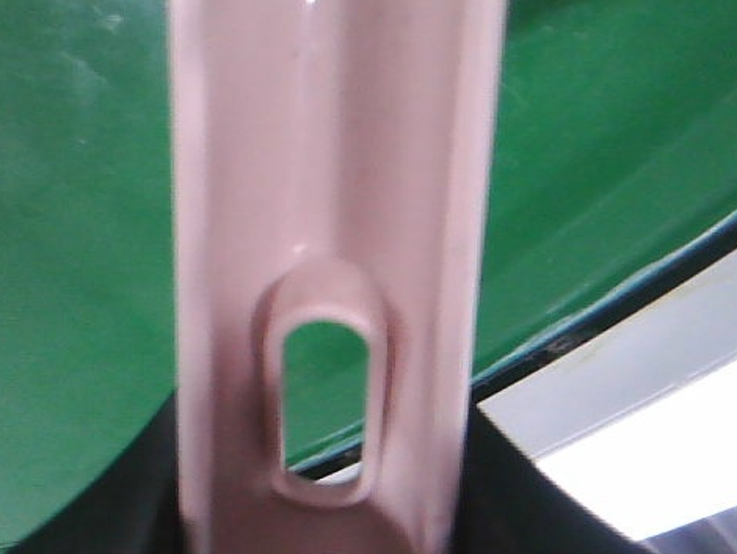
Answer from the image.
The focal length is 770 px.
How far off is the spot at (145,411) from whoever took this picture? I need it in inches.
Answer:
That's 12.0 in.
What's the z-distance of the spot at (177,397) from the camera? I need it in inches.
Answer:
3.7 in from the camera.
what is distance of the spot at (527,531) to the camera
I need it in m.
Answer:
Somewhere near 0.077 m.
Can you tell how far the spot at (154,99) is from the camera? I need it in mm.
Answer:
Close to 199 mm.
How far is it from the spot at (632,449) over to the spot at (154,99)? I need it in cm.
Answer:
Straight line: 16.6 cm.
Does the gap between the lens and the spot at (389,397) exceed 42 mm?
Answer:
Yes.
